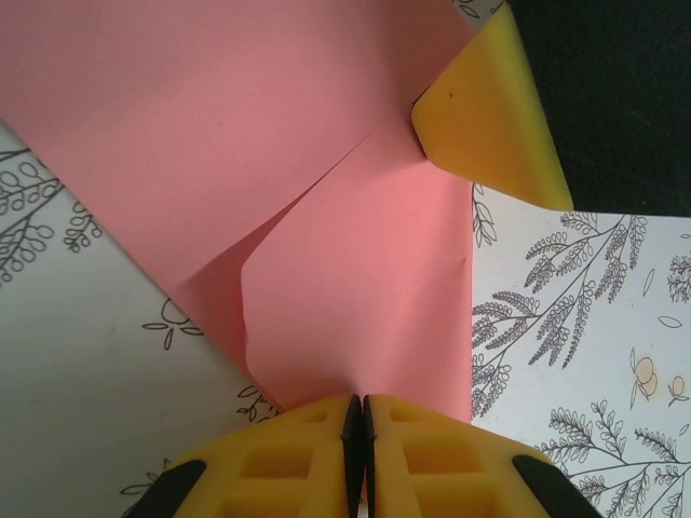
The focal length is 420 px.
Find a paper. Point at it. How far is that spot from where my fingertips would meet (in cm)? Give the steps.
Where the fingertips would meet: at (357, 413), depth ≈ 9.4 cm
Paper: at (271, 152), depth ≈ 8.7 cm
Ahead = object depth - fingertip depth = 8.7 - 9.4 = -0.7 cm
Right of the fingertips ≈ -1.8 cm
Down from the fingertips ≈ -5.7 cm
Distance = √(ahead² + right² + down²) = √((-0.7)² + (-1.8)² + (-5.7)²) = 6.0 cm
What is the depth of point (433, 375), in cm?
10.2
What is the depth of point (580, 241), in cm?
12.8
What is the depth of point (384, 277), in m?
0.097
